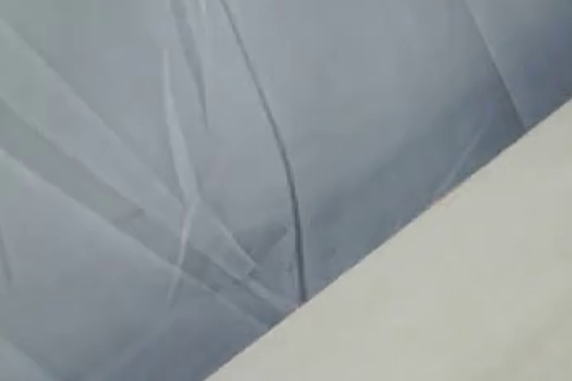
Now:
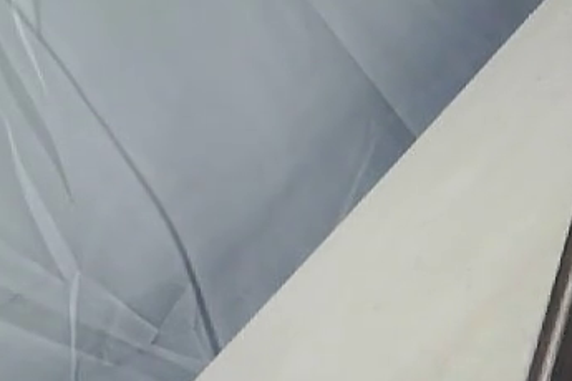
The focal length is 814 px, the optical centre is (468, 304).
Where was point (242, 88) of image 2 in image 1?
[378, 53]
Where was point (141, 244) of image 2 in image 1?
[258, 183]
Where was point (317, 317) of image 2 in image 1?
[415, 280]
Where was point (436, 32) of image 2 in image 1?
[565, 30]
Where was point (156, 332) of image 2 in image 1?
[254, 266]
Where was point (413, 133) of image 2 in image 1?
[525, 122]
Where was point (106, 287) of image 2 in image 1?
[219, 217]
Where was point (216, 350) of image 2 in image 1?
[305, 294]
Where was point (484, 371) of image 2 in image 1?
out of view
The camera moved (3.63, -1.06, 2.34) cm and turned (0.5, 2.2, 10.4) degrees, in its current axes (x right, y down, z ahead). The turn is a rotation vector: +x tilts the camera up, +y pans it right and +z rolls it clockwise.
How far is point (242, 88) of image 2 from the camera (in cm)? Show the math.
Same point in image 1: (378, 53)
Lens distortion: small
Without the rotation = (378, 53) rotated by (-0.5, -2.2, -10.4) degrees = (303, 82)
Shift in x = 303 − 242 = 61 px
Pixels from centre = 303 − 468 = -165 px
Depth = (focal length × move right − pixels from centre × move ahead) ÷ shift = (814 × 3.63 − (-165) × 2.34) ÷ 61 = (2954.82 − (-386.1)) ÷ 61 = 3340.92 ÷ 61 = 54.8 cm
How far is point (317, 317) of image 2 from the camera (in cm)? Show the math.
Same point in image 1: (415, 280)
Lens distortion: small
Without the rotation = (415, 280) rotated by (-0.5, -2.2, -10.4) degrees = (381, 300)
Shift in x = 381 − 317 = 64 px
Pixels from centre = 381 − 468 = -87 px
Depth = (focal length × move right − pixels from centre × move ahead) ÷ shift = (814 × 3.63 − (-87) × 2.34) ÷ 64 = (2954.82 − (-203.58)) ÷ 64 = 3158.4 ÷ 64 = 49.4 cm
